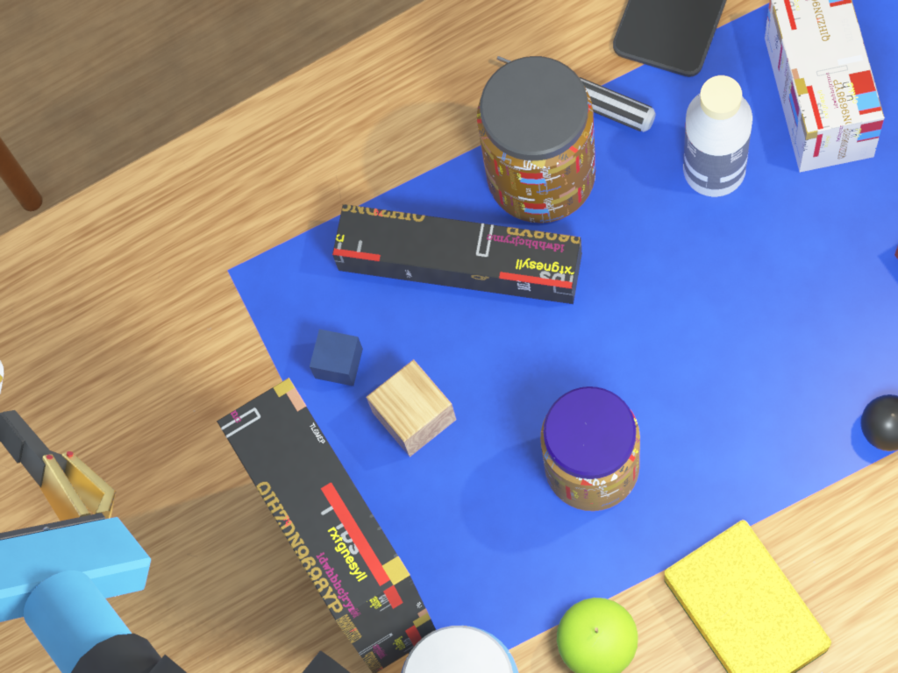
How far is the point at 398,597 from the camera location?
145.3cm

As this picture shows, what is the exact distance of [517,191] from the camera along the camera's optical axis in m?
1.660

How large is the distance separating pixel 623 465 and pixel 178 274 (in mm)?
408

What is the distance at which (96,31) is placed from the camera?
2806 mm

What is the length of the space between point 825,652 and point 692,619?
100 millimetres

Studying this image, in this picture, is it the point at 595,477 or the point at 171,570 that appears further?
the point at 171,570

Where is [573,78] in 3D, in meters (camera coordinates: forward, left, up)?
(1.608, -0.092, 0.192)

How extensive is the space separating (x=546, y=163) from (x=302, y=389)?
26.8 centimetres

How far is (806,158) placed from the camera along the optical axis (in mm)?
1691

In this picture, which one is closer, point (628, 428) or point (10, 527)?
point (628, 428)

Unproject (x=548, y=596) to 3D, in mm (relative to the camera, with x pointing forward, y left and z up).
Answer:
(1628, -75, -196)

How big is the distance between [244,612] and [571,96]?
46.1 cm

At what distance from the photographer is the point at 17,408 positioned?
5.608ft

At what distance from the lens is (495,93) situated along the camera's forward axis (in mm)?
1609

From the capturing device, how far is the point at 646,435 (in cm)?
166.1

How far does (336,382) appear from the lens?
1693mm

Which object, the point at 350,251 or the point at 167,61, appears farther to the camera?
the point at 167,61

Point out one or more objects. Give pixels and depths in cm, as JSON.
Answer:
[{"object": "jar", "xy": [537, 138], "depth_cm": 159.5}]
